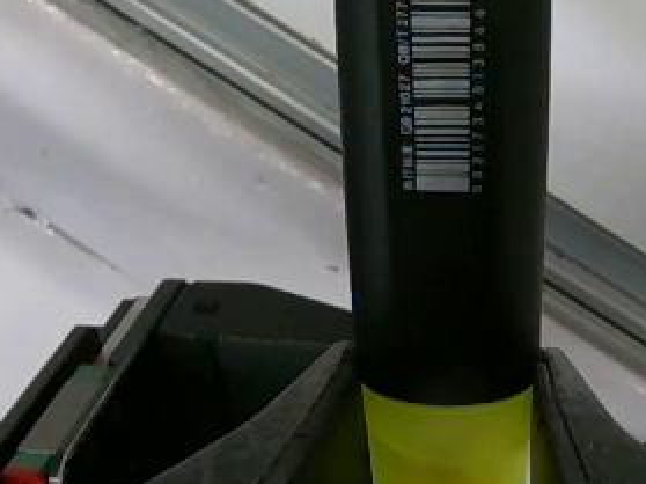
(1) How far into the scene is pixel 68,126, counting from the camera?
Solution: about 49 cm
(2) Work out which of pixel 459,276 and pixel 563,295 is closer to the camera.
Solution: pixel 459,276
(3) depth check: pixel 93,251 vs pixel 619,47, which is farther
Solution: pixel 93,251
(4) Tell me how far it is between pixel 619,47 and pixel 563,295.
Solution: about 13 cm
